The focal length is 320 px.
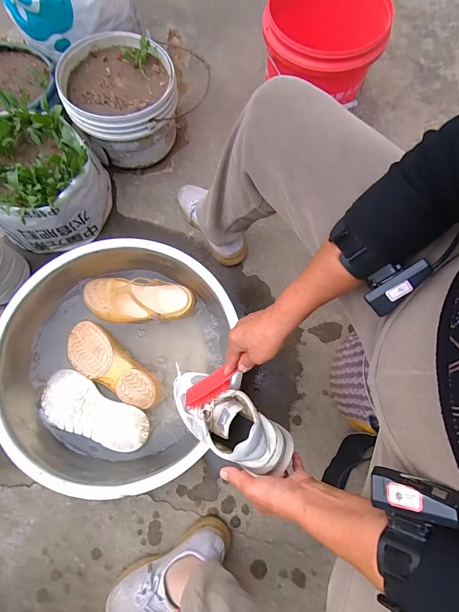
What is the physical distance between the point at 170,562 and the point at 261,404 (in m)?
0.32

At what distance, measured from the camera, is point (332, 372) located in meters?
0.71

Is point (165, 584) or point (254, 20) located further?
point (254, 20)

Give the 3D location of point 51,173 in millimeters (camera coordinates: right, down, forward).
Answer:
(-375, -280, 680)

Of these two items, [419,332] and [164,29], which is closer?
[419,332]

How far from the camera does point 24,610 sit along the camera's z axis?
2.021 ft

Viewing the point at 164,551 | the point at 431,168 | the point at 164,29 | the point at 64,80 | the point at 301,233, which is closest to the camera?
the point at 431,168

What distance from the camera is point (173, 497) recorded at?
2.166 feet

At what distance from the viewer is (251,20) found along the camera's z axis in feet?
3.33

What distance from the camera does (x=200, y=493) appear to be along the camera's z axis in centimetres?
66.3

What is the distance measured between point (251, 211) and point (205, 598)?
0.59 metres

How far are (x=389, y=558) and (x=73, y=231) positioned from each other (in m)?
0.79

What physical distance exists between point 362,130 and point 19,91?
0.89 m

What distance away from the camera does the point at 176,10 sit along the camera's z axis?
1.01 m

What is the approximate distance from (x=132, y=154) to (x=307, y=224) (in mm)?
573

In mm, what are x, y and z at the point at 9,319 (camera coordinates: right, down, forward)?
(-425, 25, 622)

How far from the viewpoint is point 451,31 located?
1060 mm

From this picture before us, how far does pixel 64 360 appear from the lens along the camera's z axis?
67.8cm

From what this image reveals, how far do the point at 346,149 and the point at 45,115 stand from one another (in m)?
0.69

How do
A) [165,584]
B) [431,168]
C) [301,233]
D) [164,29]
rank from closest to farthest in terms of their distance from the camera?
[431,168] → [301,233] → [165,584] → [164,29]

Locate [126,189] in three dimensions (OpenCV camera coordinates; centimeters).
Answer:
(-27.2, -30.9, 85.4)

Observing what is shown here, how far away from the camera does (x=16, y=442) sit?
55.6 centimetres

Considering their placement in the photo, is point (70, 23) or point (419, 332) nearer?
point (419, 332)
